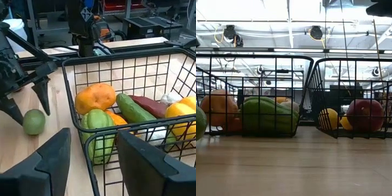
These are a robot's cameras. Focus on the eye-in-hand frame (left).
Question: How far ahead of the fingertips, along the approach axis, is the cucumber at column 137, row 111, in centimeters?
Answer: It's 25.1cm.

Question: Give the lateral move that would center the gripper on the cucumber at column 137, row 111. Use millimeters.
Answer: About 108mm right.

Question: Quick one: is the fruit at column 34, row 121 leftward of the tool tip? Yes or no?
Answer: Yes.

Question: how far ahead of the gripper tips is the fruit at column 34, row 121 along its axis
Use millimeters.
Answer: Approx. 247mm.

